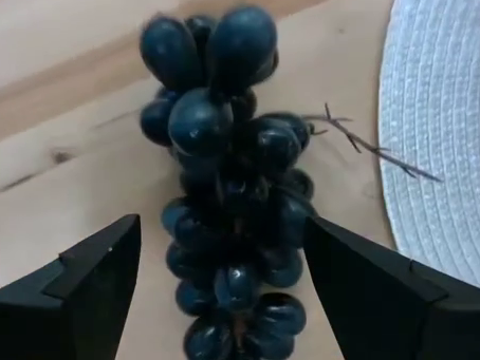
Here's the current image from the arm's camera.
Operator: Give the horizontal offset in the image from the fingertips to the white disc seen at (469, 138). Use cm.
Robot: 11.1 to the right
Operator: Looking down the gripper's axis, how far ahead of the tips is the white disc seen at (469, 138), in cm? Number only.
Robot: 5.1
